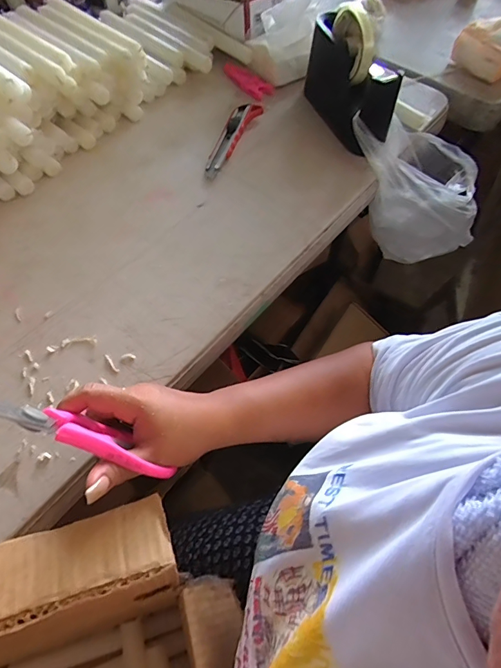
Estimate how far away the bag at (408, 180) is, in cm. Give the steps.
Edges: (396, 115), (396, 262)
Actual size parallel to the image plane ≈ 21.9 cm
Apparent size = 262 - 115 = 147 px
Focal length ≈ 400 px
Depth = focal length * actual size / apparent size = 400 * 21.9 / 147 = 59.6 cm
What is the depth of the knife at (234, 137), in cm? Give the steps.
Edges: (260, 104), (205, 178)
Actual size parallel to the image plane ≈ 13.3 cm
Apparent size = sqrt((260 - 205)^2 + (178 - 104)^2) = 92 px
Depth = focal length * actual size / apparent size = 400 * 13.3 / 92 = 57.8 cm
